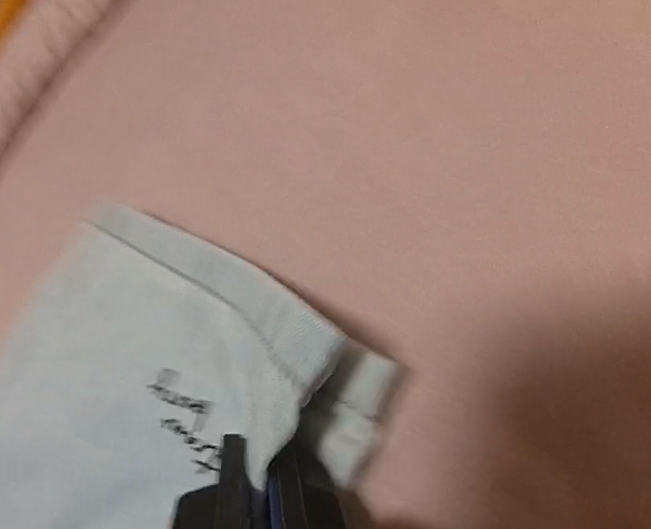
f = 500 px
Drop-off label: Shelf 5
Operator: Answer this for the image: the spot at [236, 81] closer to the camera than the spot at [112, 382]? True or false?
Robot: false
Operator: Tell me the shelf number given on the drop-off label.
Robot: The drop-off label gives shelf number 5.
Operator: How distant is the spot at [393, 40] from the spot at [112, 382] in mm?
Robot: 137 millimetres
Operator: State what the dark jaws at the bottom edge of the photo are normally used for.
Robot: gripping and picking up objects
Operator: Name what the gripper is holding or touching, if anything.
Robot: a pale grey-blue piece of fabric
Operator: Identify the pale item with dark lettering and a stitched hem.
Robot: It is a piece of cloth, probably part of a garment.
